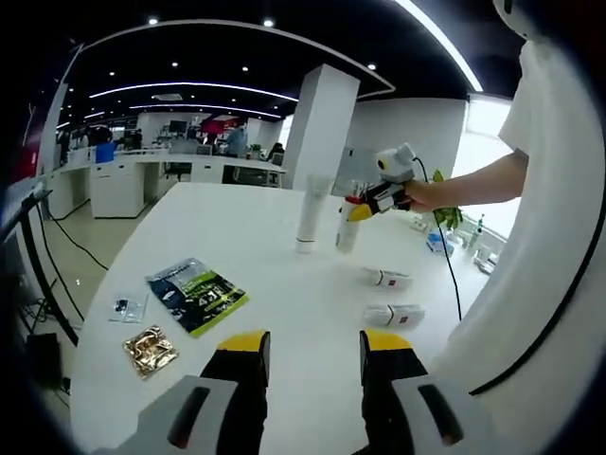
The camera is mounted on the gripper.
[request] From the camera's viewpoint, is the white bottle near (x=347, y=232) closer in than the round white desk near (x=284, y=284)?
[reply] No
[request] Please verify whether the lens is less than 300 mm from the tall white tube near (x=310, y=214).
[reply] No
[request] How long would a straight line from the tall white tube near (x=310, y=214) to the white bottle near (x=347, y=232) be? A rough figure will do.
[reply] ~10 cm
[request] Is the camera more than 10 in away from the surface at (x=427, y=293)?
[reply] Yes
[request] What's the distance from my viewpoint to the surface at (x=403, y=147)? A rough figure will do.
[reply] ~34 cm
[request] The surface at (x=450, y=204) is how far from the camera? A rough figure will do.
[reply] ~34 cm
